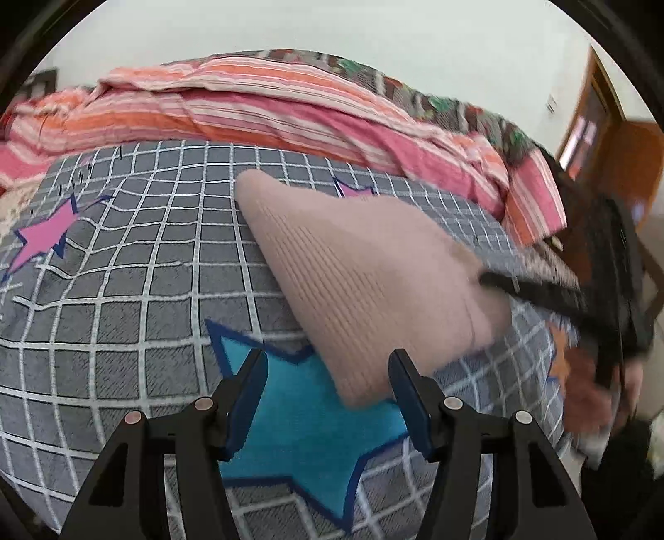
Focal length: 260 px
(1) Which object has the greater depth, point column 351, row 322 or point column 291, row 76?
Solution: Point column 291, row 76
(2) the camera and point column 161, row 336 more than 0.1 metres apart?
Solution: Yes
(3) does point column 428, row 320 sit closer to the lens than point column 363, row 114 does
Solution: Yes
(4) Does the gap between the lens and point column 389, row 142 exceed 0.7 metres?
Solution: No
